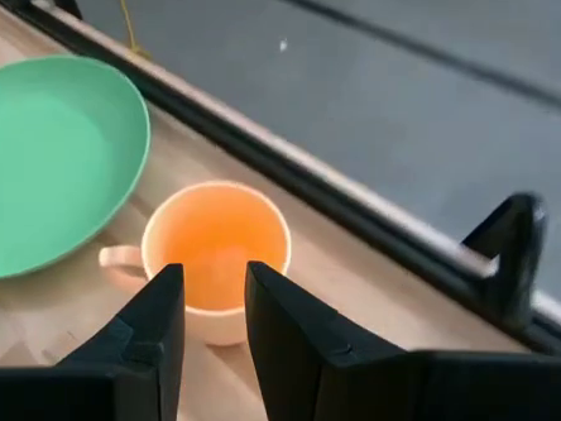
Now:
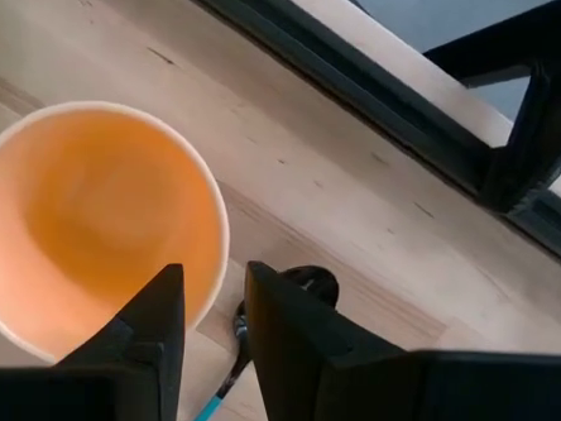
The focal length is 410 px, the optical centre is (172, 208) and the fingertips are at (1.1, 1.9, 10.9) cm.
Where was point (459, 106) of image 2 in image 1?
[466, 258]
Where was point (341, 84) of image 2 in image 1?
[377, 234]
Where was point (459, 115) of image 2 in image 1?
[463, 261]
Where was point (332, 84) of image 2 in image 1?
[370, 234]
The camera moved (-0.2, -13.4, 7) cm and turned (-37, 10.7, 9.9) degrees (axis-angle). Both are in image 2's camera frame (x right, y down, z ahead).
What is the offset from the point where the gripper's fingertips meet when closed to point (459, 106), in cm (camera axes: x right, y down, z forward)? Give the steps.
In image 1: (466, 258)
Lens distortion: small
Corrected for the turn = (466, 258) rotated by (37, -10.7, -9.9) degrees = (381, -70)
Shift in y = -70 - 106 = -176 px
Pixels from centre = -70 - 208 = -278 px
Depth = (focal length * move down - pixels from centre * move ahead) / shift = (410 * (-13.4) - (-278) * 7) / (-176) = (-5494 - (-1946)) / (-176) = -3548 / (-176) = 20.2 cm
Right of the camera ≈ 14.4 cm
Down from the camera ≈ -5.1 cm
From the fingertips = (right, down, depth) - fingertips = (14.4, -5.1, 20.2) - (1.1, 1.9, 10.9) = (13.3, -7.0, 9.3) cm
Between the fingers? no
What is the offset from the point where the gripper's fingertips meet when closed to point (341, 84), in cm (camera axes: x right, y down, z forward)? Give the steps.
In image 1: (377, 234)
Lens distortion: small
Corrected for the turn = (377, 234) rotated by (37, -10.7, -9.9) degrees = (295, -89)
Shift in y = -89 - 84 = -173 px
Pixels from centre = -89 - 208 = -297 px
Depth = (focal length * move down - pixels from centre * move ahead) / shift = (410 * (-13.4) - (-297) * 7) / (-173) = (-5494 - (-2079)) / (-173) = -3415 / (-173) = 19.7 cm
Right of the camera = (x - centre x) * depth / focal length = (341 - 172) * 19.7 / 410 = 8.1 cm
Down from the camera = (y - centre y) * depth / focal length = (84 - 208) * 19.7 / 410 = -6.0 cm
From the fingertips = (right, down, depth) - fingertips = (8.1, -6.0, 19.7) - (1.1, 1.9, 10.9) = (7.0, -7.9, 8.8) cm
Between the fingers? no
